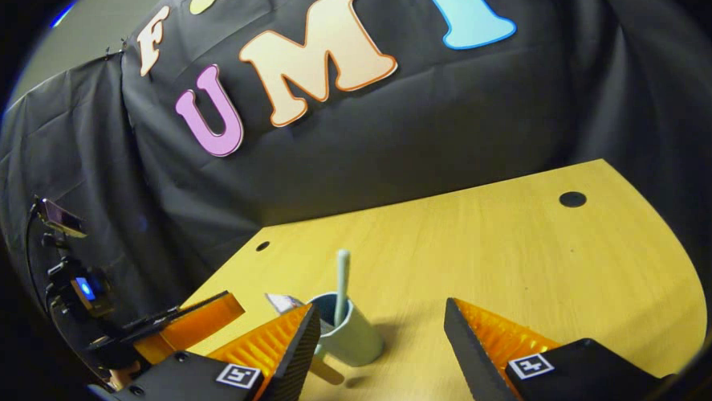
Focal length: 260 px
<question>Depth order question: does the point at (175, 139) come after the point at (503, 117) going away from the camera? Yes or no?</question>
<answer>Yes.</answer>
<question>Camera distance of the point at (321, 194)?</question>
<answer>75.4 cm.</answer>
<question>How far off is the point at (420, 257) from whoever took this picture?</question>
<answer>43.3 cm.</answer>
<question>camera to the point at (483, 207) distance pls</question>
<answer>47.6 cm.</answer>
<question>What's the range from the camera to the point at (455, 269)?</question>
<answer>36.3 cm.</answer>
